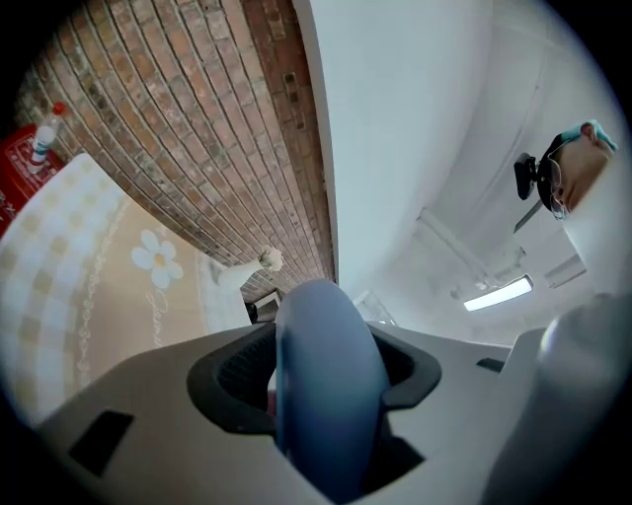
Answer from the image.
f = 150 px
[request] Which is at less depth: the spot at pixel (284, 235) or the spot at pixel (345, 313)?
1) the spot at pixel (284, 235) 2) the spot at pixel (345, 313)
[reply] 2
[request] camera to the spot at pixel (387, 329) distance pls
1) 57 mm 2) 87 mm
[reply] 2
[request] What is the distance between the camera and the spot at pixel (421, 211)?
1) 7114 mm 2) 2082 mm 3) 3849 mm
[reply] 2
[request] What's the depth of the spot at pixel (398, 182) in this frame?
1) 2149 mm 2) 496 mm 3) 1032 mm
[reply] 3
[request] what is distance between the spot at pixel (326, 128) and the spot at pixel (387, 329)
1) 667 mm 2) 331 mm
[reply] 1
[request] 100 mm — is the spot at pixel (334, 355) closer than that to the camera?
1) Yes 2) No
[reply] 1
[request] Checking: how far is the spot at pixel (326, 128) from my camera right now?
1) 487 mm 2) 235 mm
[reply] 1
[request] How far is the spot at pixel (284, 235) to the spot at pixel (398, 182)?
1) 495 mm 2) 967 mm
[reply] 2
